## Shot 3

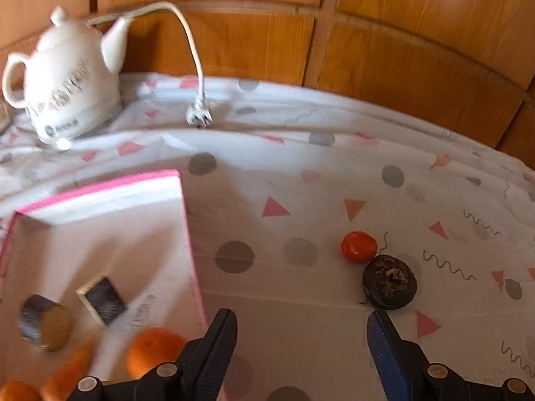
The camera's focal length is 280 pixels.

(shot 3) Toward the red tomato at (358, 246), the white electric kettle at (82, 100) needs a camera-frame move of 32.4 centimetres to the right, 18.1 centimetres down and 1.8 centimetres back.
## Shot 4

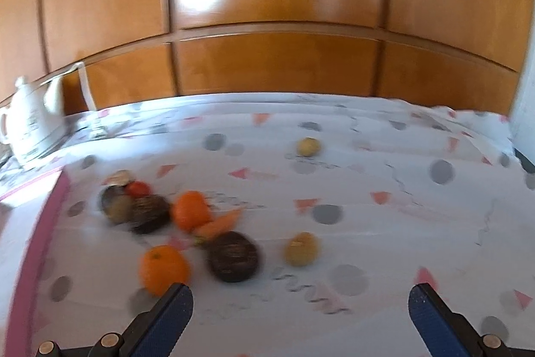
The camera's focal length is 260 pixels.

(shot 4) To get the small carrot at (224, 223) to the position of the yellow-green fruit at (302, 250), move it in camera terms 6.4 centimetres to the right, 1.8 centimetres down and 1.8 centimetres back.
